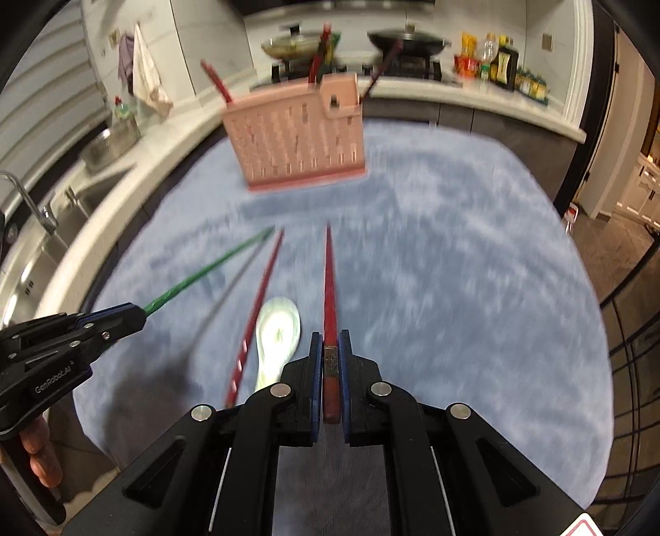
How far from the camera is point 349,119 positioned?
287 millimetres

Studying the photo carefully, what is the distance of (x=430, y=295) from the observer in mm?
226

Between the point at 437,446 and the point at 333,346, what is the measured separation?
0.223 ft

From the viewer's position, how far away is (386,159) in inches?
14.71

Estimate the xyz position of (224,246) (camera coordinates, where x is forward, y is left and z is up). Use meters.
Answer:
(0.298, 0.133, 0.038)

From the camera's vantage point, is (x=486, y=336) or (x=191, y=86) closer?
(x=486, y=336)

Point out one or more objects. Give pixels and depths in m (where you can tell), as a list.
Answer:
- pink perforated utensil holder (295, 140): 0.302 m
- white ceramic spoon (276, 334): 0.219 m
- red chopstick (329, 280)

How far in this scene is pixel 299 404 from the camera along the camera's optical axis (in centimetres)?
7.6

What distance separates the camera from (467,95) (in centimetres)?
56.1

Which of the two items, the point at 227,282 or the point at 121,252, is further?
the point at 121,252

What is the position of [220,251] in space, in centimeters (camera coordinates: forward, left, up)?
(29.5, 13.8, 3.1)

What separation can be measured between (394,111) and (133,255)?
2.628ft

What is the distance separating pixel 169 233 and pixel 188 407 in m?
0.269

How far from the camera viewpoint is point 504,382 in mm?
167

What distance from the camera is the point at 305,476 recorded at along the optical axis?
0.150m

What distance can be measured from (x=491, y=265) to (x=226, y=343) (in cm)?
28.1

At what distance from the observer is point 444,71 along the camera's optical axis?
813mm

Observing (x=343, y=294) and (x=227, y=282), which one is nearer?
(x=343, y=294)
